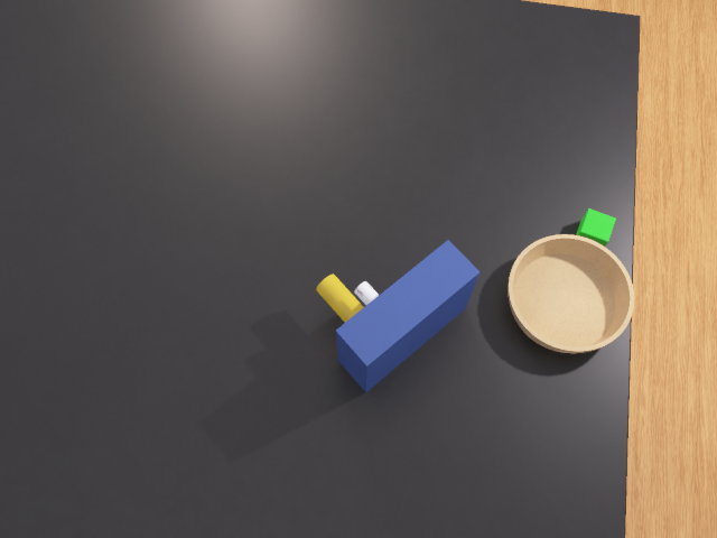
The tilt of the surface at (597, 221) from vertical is 90 deg.
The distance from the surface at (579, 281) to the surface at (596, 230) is 6.2 cm.
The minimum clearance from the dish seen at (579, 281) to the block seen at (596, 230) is 0.6 cm.
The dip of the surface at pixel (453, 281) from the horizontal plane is 0 deg.
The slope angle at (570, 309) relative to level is 0 deg.
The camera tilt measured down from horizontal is 67 deg.
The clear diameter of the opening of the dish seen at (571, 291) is 12.9 cm.
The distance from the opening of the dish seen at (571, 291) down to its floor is 3.0 cm.
